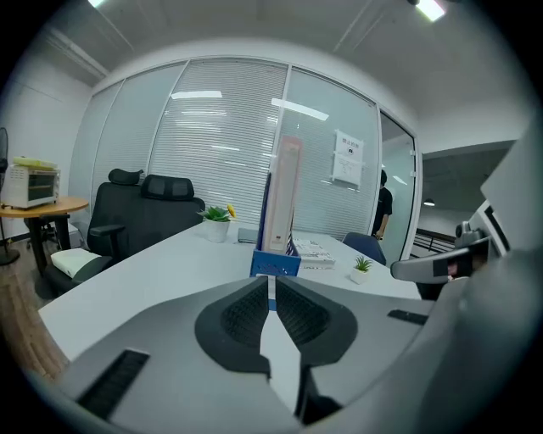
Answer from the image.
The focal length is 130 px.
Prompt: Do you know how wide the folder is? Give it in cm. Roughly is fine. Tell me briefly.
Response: 4 cm wide.

